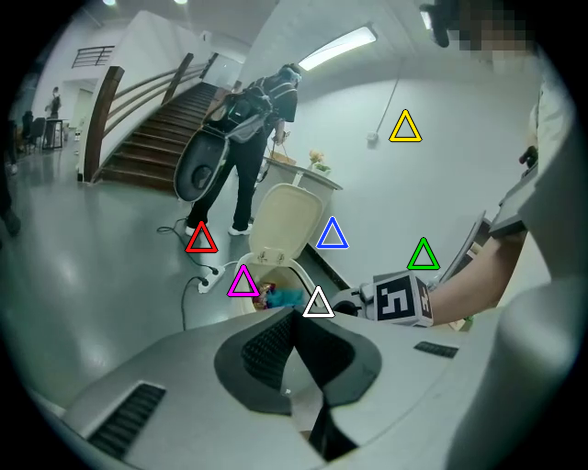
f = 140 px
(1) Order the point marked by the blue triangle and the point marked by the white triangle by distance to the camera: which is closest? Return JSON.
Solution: {"estimate": "point marked by the white triangle"}
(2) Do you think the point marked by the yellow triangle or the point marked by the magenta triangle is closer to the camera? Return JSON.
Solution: {"estimate": "point marked by the magenta triangle"}
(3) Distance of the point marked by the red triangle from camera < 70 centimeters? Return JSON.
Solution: {"estimate": false}
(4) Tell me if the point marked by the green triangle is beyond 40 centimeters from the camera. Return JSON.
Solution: {"estimate": true}
